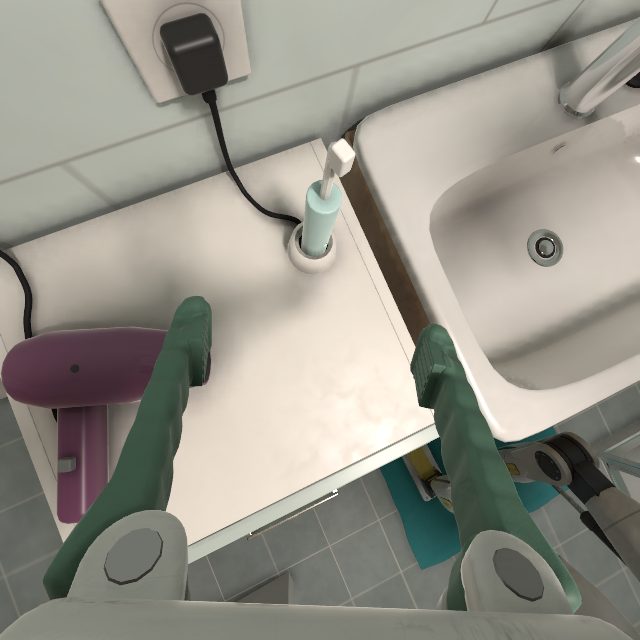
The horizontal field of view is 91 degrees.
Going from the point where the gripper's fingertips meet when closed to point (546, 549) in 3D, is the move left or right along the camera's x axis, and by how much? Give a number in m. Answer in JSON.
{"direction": "right", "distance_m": 0.055}

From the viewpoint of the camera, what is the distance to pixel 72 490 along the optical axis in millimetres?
297

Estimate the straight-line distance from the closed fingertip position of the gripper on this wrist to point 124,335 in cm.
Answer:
21.6

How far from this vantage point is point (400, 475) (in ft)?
3.833

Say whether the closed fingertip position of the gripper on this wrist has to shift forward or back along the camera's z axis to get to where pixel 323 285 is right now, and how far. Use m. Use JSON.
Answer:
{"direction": "forward", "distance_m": 0.202}

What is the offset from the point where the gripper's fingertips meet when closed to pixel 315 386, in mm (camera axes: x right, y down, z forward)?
(-3, 69, 190)

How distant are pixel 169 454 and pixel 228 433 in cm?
28.6

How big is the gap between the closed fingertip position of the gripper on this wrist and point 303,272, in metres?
0.213

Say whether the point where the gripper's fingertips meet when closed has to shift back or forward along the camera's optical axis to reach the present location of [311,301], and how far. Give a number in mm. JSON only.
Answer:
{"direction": "forward", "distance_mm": 199}

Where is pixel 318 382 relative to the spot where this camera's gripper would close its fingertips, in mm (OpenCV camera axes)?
(0, 64, 191)

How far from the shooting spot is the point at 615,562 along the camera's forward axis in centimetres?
121.8

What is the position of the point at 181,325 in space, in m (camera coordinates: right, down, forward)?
(-0.064, 0.003, 0.145)

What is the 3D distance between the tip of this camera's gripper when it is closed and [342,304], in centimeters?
20.6

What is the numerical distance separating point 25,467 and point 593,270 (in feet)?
5.498

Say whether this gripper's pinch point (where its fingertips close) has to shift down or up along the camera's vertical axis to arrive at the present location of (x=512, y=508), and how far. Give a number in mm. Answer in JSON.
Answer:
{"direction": "down", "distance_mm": 40}

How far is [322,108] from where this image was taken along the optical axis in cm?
35.8

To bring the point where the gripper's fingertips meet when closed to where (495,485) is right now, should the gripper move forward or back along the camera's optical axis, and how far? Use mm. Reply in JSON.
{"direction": "back", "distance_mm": 89}

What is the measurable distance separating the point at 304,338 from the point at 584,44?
1.791 ft

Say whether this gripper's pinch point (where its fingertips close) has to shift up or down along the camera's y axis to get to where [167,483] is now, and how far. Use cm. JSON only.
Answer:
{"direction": "down", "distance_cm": 3.6}

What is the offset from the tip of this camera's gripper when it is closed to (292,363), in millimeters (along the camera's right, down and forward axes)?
(-30, 42, 190)
